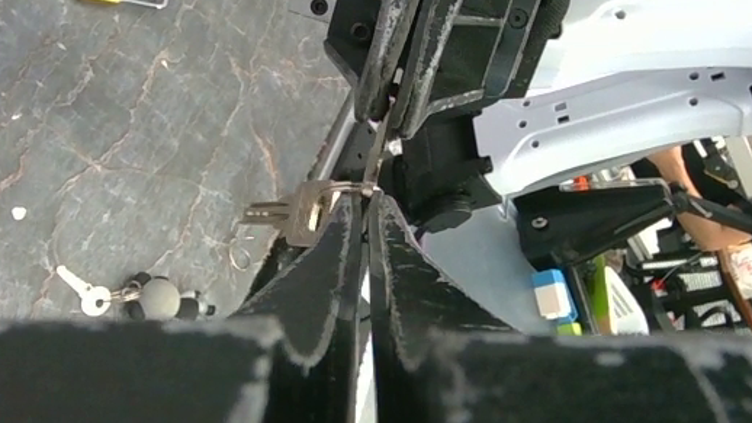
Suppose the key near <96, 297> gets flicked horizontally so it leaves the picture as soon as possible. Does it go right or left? left
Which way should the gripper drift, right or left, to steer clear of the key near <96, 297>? right
